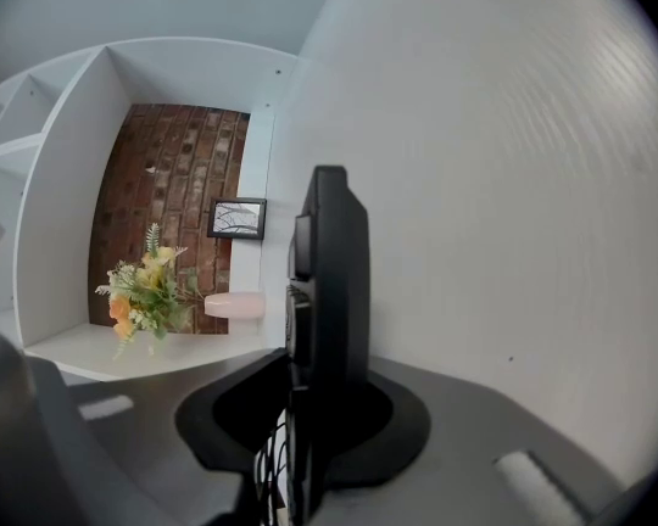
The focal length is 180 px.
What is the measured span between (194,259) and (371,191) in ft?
1.779

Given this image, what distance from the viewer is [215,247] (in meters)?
0.485

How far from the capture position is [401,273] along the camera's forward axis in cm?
8.9

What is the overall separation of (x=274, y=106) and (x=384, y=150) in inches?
22.48

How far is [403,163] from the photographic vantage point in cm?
8.7

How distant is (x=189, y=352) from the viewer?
284mm

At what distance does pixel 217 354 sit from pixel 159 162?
1.962 ft

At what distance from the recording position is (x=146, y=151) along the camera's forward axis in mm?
366

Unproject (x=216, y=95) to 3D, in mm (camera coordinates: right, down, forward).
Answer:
(-314, -495, 362)

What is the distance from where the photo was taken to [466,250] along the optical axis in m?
0.062

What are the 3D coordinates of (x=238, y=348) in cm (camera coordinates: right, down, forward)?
(-19.0, 18.6, 34.6)

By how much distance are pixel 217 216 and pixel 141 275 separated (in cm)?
25.3

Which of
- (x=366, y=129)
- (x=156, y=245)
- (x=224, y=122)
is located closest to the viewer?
(x=366, y=129)

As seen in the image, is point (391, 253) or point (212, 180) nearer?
point (391, 253)

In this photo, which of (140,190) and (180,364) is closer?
(180,364)

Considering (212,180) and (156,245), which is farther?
(212,180)

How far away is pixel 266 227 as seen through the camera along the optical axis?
1.400 feet

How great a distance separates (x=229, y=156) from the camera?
19.79 inches

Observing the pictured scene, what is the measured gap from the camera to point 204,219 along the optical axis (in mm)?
469

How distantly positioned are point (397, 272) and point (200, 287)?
1.825ft

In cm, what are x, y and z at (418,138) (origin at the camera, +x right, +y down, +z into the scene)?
(4.6, -6.1, 7.8)

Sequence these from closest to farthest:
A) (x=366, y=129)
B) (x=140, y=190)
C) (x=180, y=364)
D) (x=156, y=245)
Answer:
1. (x=366, y=129)
2. (x=180, y=364)
3. (x=156, y=245)
4. (x=140, y=190)

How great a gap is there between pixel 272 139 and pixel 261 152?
5.1 cm
